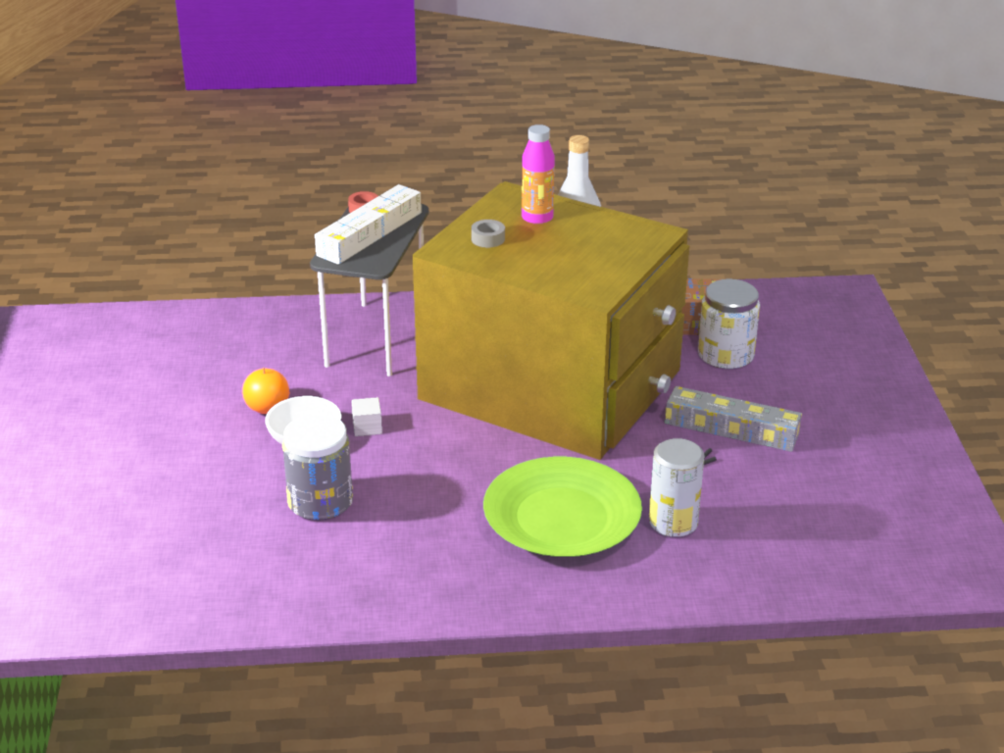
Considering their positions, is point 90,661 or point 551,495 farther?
point 551,495

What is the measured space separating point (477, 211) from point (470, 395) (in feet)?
0.909

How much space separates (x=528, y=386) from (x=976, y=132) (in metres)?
3.277

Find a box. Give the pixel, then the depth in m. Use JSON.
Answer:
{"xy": [733, 419], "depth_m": 2.310}

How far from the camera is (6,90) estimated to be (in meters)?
5.352

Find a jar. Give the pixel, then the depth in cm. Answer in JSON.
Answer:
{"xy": [728, 324], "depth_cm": 242.7}

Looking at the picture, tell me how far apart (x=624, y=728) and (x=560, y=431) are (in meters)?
0.912

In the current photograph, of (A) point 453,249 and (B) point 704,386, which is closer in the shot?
(A) point 453,249

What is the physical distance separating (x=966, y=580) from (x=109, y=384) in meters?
1.283

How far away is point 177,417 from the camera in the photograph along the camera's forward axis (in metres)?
2.372

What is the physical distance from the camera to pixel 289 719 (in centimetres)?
300.6

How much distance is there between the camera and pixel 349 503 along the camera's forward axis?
2.187 m

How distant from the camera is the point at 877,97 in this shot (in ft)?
17.460

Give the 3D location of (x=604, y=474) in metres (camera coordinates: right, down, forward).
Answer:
(0.143, 0.136, 2.229)

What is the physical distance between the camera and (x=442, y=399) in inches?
93.88

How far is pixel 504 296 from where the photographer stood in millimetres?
2223

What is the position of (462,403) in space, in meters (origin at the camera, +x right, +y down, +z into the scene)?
(-0.059, 0.040, 2.368)

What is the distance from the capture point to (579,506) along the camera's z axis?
7.197ft

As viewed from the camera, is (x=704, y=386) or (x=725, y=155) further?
(x=725, y=155)
